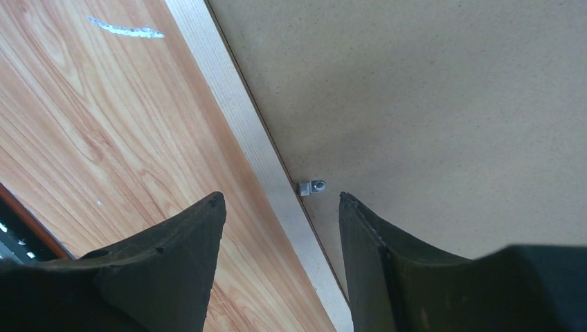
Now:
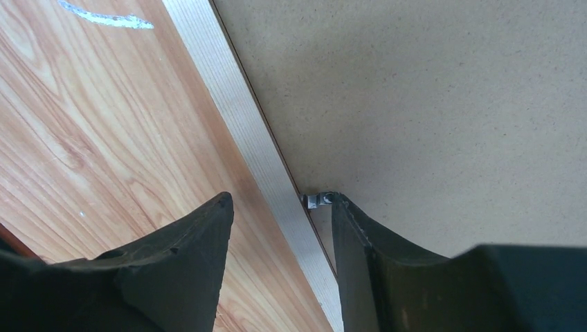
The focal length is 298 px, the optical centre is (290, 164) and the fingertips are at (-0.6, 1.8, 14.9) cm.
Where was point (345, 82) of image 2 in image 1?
[328, 80]
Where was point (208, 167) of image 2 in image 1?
[210, 159]
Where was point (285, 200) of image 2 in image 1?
[279, 187]
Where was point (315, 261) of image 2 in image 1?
[308, 245]
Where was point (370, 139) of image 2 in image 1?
[355, 131]
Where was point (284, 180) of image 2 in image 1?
[278, 170]
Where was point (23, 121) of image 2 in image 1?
[53, 119]
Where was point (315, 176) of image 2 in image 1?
[306, 166]
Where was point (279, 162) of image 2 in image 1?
[272, 153]
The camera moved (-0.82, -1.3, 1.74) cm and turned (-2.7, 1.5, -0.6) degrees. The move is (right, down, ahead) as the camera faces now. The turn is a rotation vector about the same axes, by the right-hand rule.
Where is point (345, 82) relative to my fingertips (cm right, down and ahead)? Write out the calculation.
In image 1: (328, 80)
Lens distortion: small
Corrected for the turn = (328, 80) rotated by (2.7, -1.5, 0.6) degrees = (322, 65)
Disparity in x = 322 − 345 = -23 px
Pixels from centre = 322 − 290 = 32 px
Depth = (focal length × move right − pixels from centre × move ahead) / disparity = (298 × (-0.82) − 32 × 1.74) / (-23) = (-244.36 − 55.68) / (-23) = -300.04 / (-23) = 13.0 cm
Right of the camera = (x − centre x) × depth / focal length = (345 − 290) × 13.0 / 298 = 2.4 cm
Down from the camera = (y − centre y) × depth / focal length = (82 − 164) × 13.0 / 298 = -3.6 cm
From the fingertips = (right, down, depth) − fingertips = (2.4, -3.6, 13.0) − (-0.6, 1.8, 14.9) = (3.0, -5.4, -1.9) cm
Would closing now pinch that exact spot? no
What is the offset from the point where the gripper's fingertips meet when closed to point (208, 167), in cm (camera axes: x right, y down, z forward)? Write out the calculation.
In image 1: (210, 159)
Lens distortion: small
Corrected for the turn = (210, 159) rotated by (2.7, -1.5, 0.6) degrees = (202, 144)
Disparity in y = 144 − 167 = -23 px
Pixels from centre = 144 − 164 = -20 px
Depth = (focal length × move down − pixels from centre × move ahead) / disparity = (298 × (-1.3) − (-20) × 1.74) / (-23) = (-387.4 − (-34.8)) / (-23) = -352.6 / (-23) = 15.3 cm
Right of the camera = (x − centre x) × depth / focal length = (208 − 290) × 15.3 / 298 = -4.2 cm
Down from the camera = (y − centre y) × depth / focal length = (167 − 164) × 15.3 / 298 = 0.2 cm
From the fingertips = (right, down, depth) − fingertips = (-4.2, 0.2, 15.3) − (-0.6, 1.8, 14.9) = (-3.6, -1.6, 0.4) cm
Would closing now pinch that exact spot? maybe
